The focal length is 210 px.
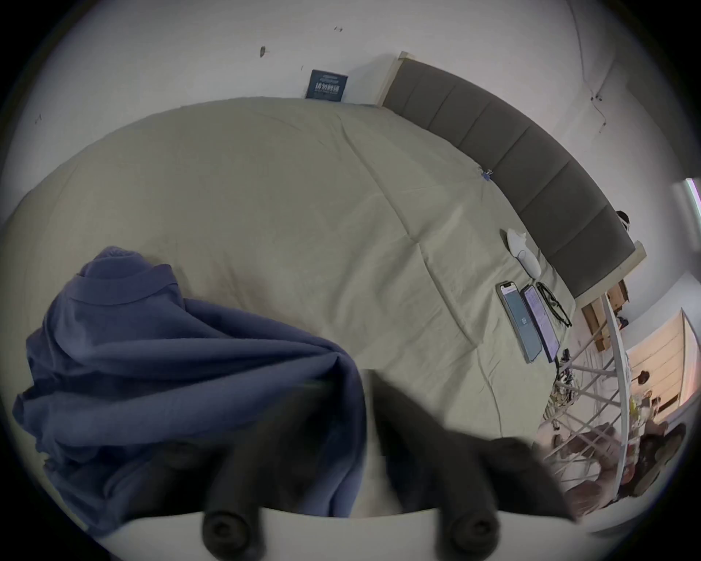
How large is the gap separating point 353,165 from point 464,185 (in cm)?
27.3

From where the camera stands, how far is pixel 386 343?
6.58 inches

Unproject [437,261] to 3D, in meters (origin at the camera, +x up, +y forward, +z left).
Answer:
(0.025, 0.238, -0.106)

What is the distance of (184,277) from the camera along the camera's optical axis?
0.141 meters

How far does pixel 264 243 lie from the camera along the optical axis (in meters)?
0.182

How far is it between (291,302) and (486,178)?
62.4 cm

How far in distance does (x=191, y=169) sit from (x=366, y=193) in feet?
0.841

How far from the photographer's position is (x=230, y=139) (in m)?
0.269

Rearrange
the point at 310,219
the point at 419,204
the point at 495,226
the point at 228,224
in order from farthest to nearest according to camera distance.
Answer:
the point at 495,226
the point at 419,204
the point at 310,219
the point at 228,224

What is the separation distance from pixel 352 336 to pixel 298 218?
0.133 metres

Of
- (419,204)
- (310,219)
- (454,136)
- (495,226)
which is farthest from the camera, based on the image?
(454,136)

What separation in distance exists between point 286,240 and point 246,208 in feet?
0.214

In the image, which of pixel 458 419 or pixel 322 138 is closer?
pixel 458 419

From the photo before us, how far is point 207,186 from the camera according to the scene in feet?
0.650

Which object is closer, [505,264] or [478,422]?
[478,422]

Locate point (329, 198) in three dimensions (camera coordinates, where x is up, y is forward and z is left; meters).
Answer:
(0.101, 0.239, 0.026)

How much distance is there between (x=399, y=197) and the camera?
0.934 ft

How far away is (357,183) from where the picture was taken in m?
0.274

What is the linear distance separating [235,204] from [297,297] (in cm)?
13.2

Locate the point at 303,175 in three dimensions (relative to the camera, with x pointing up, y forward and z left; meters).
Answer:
(0.144, 0.253, 0.064)

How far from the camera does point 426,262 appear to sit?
23.1cm

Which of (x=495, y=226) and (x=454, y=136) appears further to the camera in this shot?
(x=454, y=136)

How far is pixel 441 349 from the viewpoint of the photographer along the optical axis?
0.179 meters
